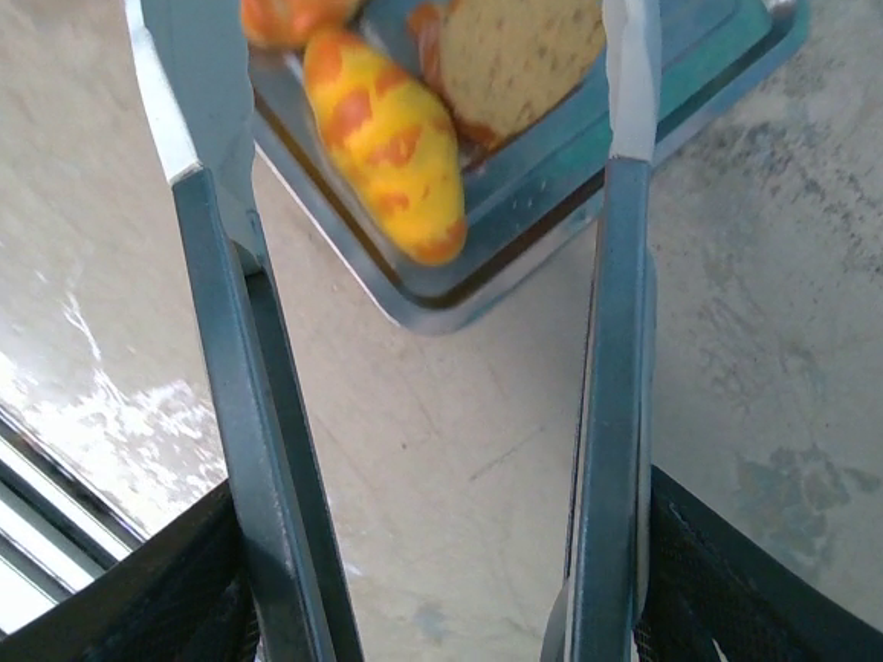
Gripper needs to line up with the bread slice. Right or left?
Answer: right
For alignment with the gripper, which side of the frame should the metal tray at (734, 11) be shifted toward?
Answer: left
To avoid the metal tray at (734, 11), does the gripper need to move down or up in the image?
Answer: down
